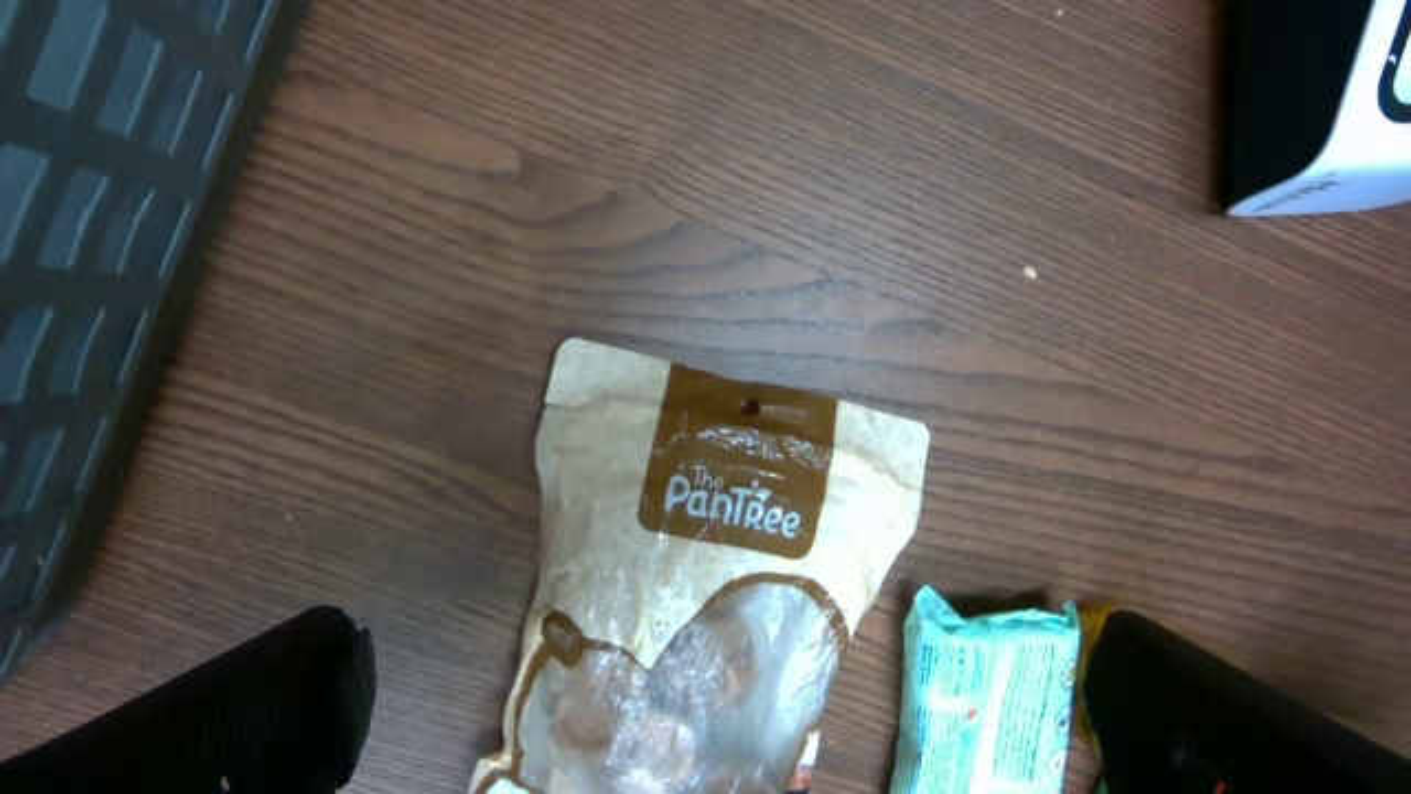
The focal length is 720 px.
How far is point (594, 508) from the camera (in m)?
0.264
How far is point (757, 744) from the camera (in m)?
0.284
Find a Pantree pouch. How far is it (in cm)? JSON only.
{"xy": [733, 488], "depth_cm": 27.0}
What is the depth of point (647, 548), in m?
0.262
